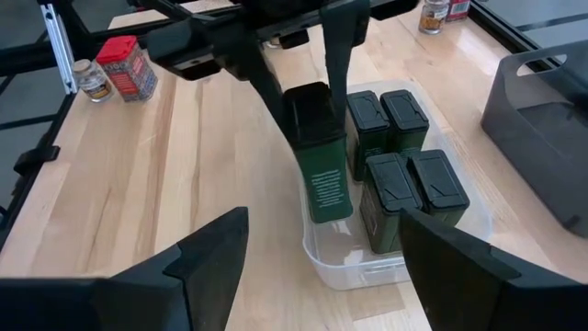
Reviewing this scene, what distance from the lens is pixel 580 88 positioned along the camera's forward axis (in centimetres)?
36.4

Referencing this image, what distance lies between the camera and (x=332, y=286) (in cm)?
27.1

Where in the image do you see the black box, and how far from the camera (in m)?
[318,151], 0.166 m

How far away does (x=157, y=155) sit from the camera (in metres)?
0.405

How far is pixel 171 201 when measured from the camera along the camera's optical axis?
35.5 cm

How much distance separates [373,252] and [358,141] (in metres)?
0.109

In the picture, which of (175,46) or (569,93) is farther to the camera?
(569,93)

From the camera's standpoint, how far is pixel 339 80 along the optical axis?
0.186m

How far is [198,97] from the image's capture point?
1.568 ft

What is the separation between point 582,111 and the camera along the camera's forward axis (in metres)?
0.366

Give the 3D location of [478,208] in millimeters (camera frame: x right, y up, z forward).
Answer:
(191, -44, 306)

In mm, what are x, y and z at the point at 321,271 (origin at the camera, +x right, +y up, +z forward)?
(23, -91, 255)

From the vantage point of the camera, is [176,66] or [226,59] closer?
[226,59]

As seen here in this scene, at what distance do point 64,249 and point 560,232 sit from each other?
51.7 centimetres

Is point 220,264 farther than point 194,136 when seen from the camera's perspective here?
No

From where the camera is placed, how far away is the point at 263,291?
0.916ft

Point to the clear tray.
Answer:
(344, 269)

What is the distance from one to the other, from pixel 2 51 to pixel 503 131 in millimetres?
907

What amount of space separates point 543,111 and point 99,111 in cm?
64.9
